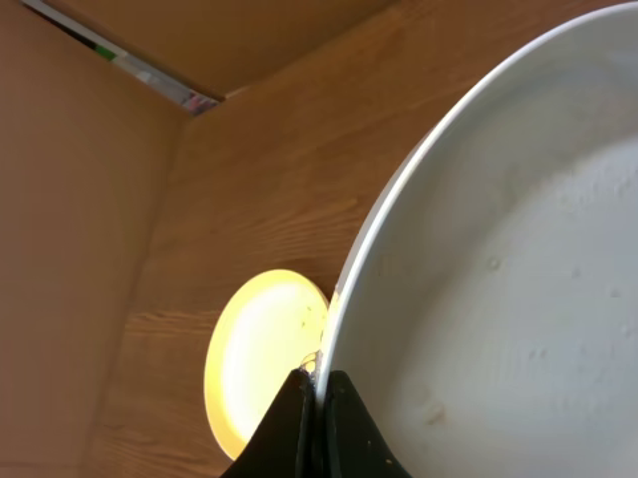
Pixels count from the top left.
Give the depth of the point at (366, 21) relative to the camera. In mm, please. Around 544 mm.
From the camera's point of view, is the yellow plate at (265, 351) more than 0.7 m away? No
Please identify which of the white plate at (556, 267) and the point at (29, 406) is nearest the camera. That's the white plate at (556, 267).
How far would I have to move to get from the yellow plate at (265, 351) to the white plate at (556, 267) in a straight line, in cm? I'd say 36 cm.
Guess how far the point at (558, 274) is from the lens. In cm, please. It's roughly 13 cm from the lens.
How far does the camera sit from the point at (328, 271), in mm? I'd estimate 436 mm.
